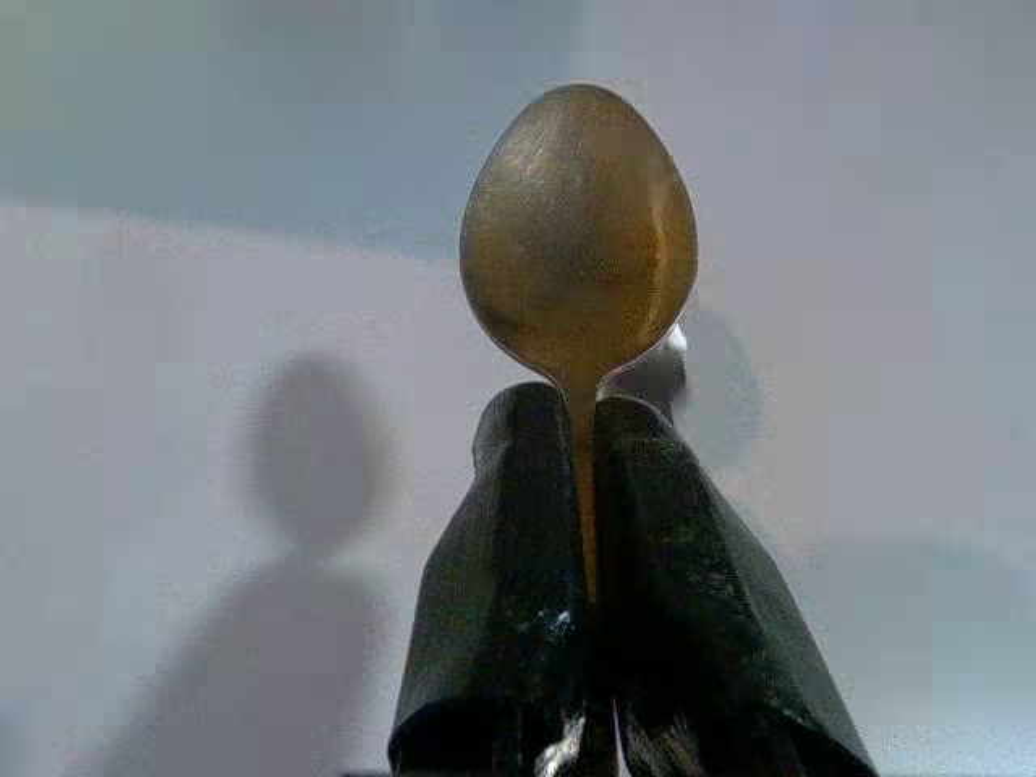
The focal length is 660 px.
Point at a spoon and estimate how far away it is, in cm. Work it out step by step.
Location: (578, 227)
Opposite edges: (461, 268), (655, 343)
Apparent size = √((655 - 461)² + (343 - 268)²) = 208 px
Actual size ≈ 3.7 cm
Distance from the camera = focal length × actual size / apparent size = 660 × 3.7 / 208 = 11.7 cm
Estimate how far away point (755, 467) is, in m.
0.15
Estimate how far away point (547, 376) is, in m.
0.11
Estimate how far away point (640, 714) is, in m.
0.06
